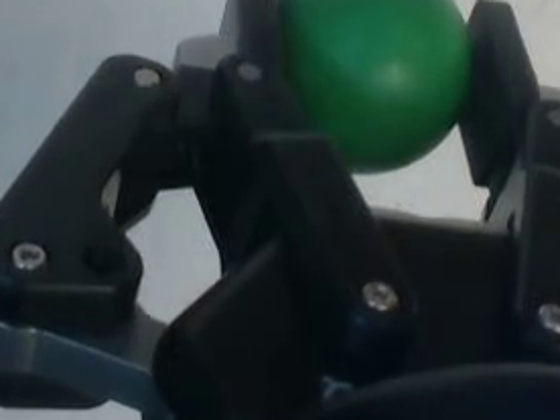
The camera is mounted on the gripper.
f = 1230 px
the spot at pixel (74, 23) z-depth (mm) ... 461
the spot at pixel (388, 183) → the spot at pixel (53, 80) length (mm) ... 140
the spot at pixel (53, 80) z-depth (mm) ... 476
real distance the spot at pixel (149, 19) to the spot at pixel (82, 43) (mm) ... 28
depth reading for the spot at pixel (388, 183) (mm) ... 501
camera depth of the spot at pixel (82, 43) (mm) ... 466
